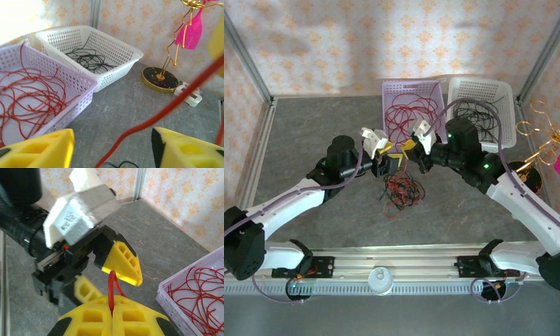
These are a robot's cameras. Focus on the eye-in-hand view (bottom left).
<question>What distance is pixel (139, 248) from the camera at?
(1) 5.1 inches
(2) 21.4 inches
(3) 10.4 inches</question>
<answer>2</answer>
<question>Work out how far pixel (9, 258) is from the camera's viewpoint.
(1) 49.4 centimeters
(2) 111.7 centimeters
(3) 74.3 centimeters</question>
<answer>1</answer>
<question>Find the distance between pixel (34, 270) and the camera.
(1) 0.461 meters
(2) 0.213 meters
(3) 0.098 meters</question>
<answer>1</answer>
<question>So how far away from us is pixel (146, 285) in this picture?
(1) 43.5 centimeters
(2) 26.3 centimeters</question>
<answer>1</answer>
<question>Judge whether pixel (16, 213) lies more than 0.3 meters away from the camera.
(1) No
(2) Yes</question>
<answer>1</answer>
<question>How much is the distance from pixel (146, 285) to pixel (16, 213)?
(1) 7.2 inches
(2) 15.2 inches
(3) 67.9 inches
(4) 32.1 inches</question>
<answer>2</answer>
